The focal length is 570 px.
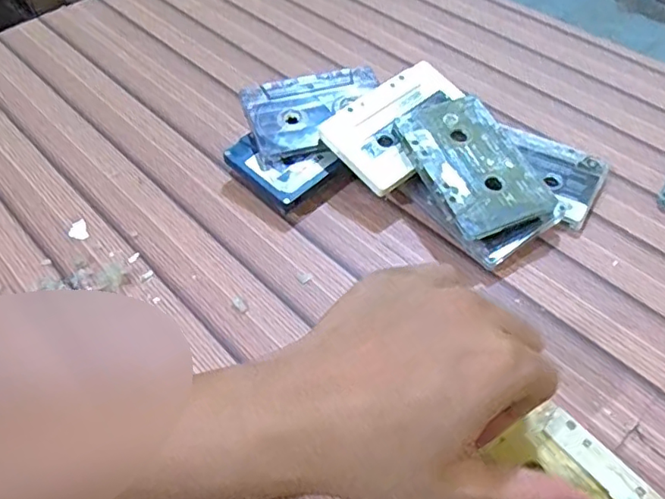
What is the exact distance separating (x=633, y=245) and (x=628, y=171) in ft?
0.251

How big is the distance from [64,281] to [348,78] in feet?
0.775

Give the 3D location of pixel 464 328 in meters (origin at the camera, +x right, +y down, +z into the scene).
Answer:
(0.051, 0.031, 0.220)

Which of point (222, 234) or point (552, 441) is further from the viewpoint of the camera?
point (222, 234)

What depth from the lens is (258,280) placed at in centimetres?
34.5

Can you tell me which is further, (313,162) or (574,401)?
(313,162)

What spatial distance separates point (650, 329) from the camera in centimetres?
31.6

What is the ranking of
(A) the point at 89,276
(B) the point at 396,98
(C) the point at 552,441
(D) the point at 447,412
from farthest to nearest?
(B) the point at 396,98 → (A) the point at 89,276 → (C) the point at 552,441 → (D) the point at 447,412

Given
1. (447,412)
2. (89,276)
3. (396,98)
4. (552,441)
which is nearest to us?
(447,412)

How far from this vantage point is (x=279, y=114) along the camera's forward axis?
39.4 cm

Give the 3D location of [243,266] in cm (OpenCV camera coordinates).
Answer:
(-5.5, 1.1, 35.3)

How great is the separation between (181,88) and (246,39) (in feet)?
0.281

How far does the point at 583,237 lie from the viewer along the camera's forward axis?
356mm

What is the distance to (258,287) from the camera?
34.1 centimetres

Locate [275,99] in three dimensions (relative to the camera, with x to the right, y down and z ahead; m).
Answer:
(-0.040, -0.105, 0.397)

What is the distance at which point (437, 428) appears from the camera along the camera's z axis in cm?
20.9

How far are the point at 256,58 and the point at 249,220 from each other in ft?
0.691

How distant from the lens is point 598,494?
0.827 feet

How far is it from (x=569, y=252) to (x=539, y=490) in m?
0.168

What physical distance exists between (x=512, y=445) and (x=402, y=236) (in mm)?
146

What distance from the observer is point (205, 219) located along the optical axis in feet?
1.247

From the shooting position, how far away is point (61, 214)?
389 millimetres

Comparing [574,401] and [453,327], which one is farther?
[574,401]
